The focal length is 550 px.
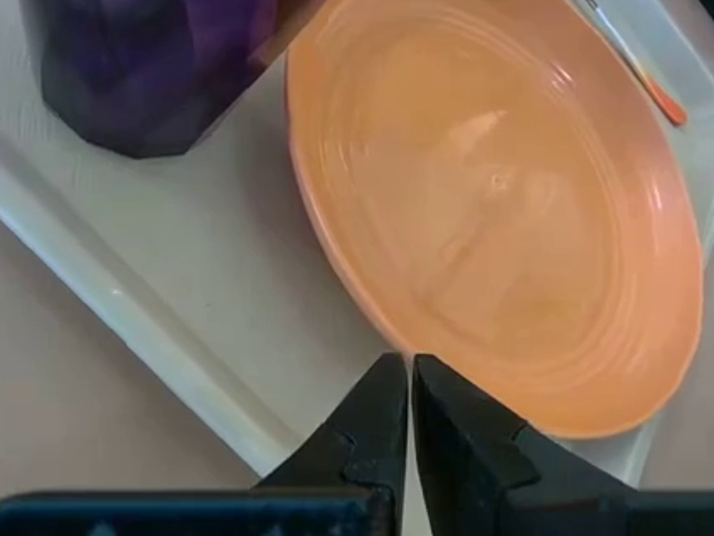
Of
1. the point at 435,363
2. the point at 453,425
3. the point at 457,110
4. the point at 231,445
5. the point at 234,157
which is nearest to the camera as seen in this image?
the point at 453,425

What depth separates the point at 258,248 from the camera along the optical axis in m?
0.21

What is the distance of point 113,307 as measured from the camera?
170 mm

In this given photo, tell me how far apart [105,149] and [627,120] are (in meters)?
0.27

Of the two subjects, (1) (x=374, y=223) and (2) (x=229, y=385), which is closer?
(2) (x=229, y=385)

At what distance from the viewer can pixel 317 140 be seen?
0.725ft

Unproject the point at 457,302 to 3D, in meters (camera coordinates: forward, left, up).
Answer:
(0.238, -0.044, -0.015)

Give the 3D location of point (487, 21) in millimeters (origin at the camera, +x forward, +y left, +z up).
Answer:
(293, -70, 132)

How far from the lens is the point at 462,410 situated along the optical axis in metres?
0.08

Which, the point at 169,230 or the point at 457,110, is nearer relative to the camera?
the point at 169,230

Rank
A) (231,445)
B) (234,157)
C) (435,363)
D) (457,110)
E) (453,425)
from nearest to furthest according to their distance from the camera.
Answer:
(453,425) < (435,363) < (231,445) < (234,157) < (457,110)

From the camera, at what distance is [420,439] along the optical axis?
92 millimetres

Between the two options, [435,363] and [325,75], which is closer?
[435,363]

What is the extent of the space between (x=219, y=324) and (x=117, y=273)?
3.9cm

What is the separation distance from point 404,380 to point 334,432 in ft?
0.07

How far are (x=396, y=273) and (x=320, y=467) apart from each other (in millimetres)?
167

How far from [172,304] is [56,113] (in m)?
0.08

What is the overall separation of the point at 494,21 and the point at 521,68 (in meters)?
0.03

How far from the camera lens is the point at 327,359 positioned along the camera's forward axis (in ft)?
0.70

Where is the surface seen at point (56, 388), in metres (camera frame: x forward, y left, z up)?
(0.172, 0.096, -0.038)

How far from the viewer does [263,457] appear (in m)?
0.18

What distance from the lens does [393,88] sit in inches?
10.14

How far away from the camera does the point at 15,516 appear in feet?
0.11
